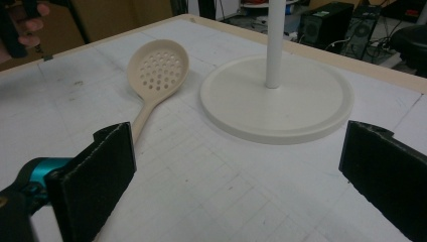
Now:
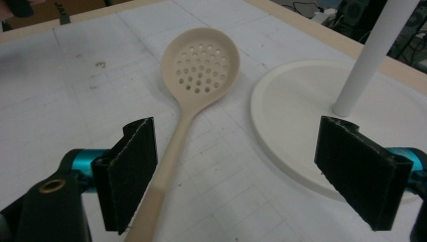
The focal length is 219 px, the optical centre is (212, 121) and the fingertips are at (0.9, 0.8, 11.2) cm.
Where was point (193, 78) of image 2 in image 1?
[154, 79]
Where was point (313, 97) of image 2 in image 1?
[251, 79]
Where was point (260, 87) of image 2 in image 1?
[209, 79]
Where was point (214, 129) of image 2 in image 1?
[171, 113]
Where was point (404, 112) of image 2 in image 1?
[319, 78]
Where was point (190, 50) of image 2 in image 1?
[150, 59]
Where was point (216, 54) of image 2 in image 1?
[171, 59]
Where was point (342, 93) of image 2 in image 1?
[267, 69]
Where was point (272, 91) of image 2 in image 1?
[218, 80]
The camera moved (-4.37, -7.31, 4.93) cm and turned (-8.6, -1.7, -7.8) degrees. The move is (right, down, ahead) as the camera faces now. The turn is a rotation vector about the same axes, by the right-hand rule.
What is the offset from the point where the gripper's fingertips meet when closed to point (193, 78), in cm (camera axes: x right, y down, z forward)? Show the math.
Same point in image 1: (154, 79)
Lens distortion: small
With the camera's turn undone = (154, 79) rotated by (8.6, 1.7, 7.8) degrees = (167, 37)
Shift in y = 37 − 78 = -41 px
Pixels from centre = 37 − 121 = -84 px
Depth = (focal length × move down − pixels from centre × move ahead) / shift = (219 × (-7.31) − (-84) × 4.93) / (-41) = (-1600.89 − (-414.12)) / (-41) = -1186.77 / (-41) = 28.9 cm
Right of the camera = (x − centre x) × depth / focal length = (193 − 212) × 28.9 / 219 = -2.5 cm
Down from the camera = (y − centre y) × depth / focal length = (78 − 121) × 28.9 / 219 = -5.7 cm
Offset = (right, down, depth) − fingertips = (-2.5, -5.7, 28.9) − (0.9, 0.8, 11.2) = (-3.4, -6.5, 17.7) cm
Would closing now pinch that exact spot? no
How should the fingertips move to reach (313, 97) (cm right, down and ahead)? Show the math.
Same point in image 1: (251, 79)
Lens distortion: small
With the camera's turn undone = (251, 79) rotated by (8.6, 1.7, 7.8) degrees = (267, 50)
Shift in y = 50 − 97 = -47 px
Pixels from centre = 50 − 121 = -71 px
Depth = (focal length × move down − pixels from centre × move ahead) / shift = (219 × (-7.31) − (-71) × 4.93) / (-47) = (-1600.89 − (-350.03)) / (-47) = -1250.86 / (-47) = 26.6 cm
Right of the camera = (x − centre x) × depth / focal length = (313 − 212) × 26.6 / 219 = 12.3 cm
Down from the camera = (y − centre y) × depth / focal length = (97 − 121) × 26.6 / 219 = -2.9 cm
Offset = (right, down, depth) − fingertips = (12.3, -2.9, 26.6) − (0.9, 0.8, 11.2) = (11.4, -3.7, 15.4) cm
Would closing now pinch that exact spot? no
